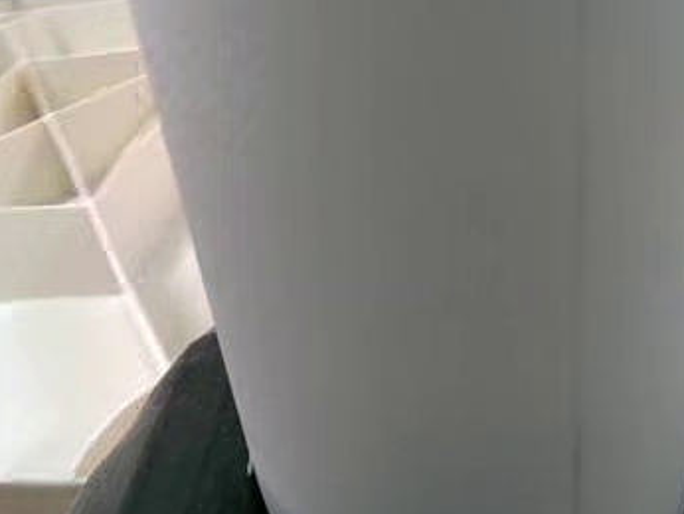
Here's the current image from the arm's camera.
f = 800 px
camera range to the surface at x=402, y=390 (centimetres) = 5
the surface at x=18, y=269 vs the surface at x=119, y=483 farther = surface at x=18, y=269
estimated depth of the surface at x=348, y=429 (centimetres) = 5
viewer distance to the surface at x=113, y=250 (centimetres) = 25
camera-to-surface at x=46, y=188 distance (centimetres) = 32
